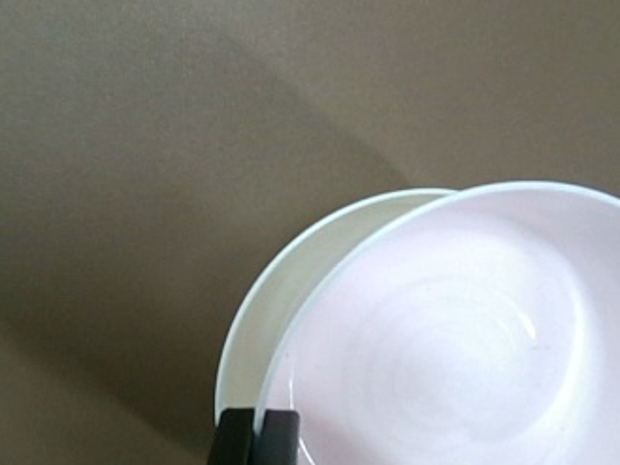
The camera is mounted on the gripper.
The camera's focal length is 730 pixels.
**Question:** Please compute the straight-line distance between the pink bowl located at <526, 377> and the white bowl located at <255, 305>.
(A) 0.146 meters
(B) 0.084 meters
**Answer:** (B) 0.084 meters

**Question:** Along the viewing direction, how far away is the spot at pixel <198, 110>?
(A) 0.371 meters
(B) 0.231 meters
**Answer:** (B) 0.231 meters

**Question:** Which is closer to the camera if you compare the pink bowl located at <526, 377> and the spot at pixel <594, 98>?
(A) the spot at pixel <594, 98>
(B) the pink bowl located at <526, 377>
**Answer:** (B) the pink bowl located at <526, 377>

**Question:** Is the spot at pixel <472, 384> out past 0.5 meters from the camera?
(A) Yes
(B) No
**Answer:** (B) No

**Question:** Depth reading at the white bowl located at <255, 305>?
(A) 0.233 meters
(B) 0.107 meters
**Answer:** (A) 0.233 meters

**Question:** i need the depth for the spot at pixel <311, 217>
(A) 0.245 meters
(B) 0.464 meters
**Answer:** (A) 0.245 meters

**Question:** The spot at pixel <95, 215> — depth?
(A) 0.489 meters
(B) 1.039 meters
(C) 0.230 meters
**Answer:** (C) 0.230 meters

